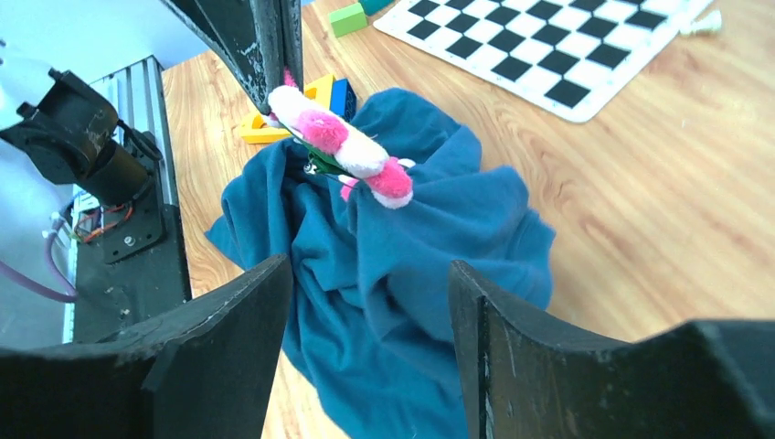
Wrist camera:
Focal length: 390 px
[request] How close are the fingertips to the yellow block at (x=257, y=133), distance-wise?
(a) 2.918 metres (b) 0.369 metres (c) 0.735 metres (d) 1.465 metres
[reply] b
